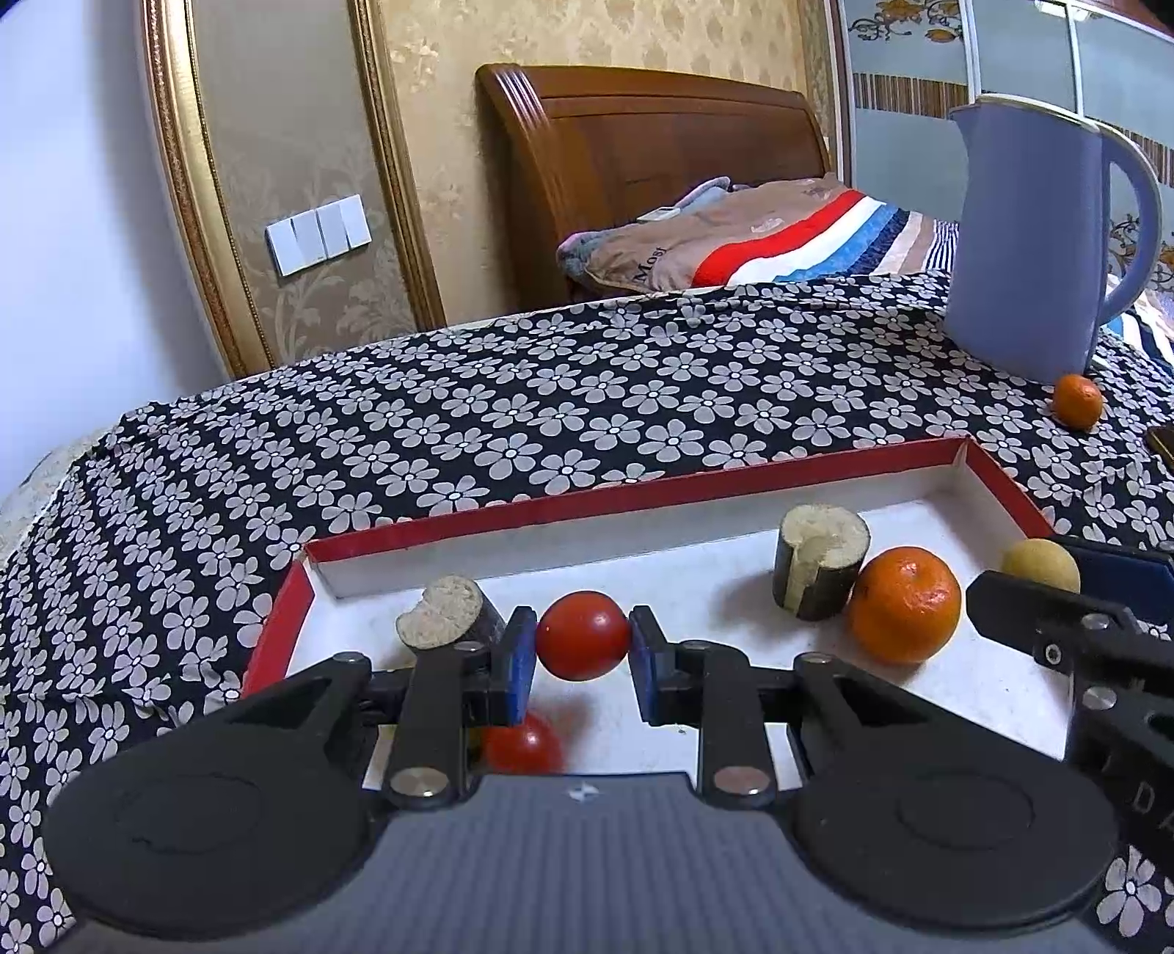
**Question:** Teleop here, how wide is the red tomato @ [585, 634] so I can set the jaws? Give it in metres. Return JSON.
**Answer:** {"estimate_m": 0.026}

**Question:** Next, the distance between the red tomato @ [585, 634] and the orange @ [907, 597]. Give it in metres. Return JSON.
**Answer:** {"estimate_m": 0.112}

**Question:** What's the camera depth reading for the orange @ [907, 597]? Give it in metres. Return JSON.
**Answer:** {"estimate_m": 0.162}

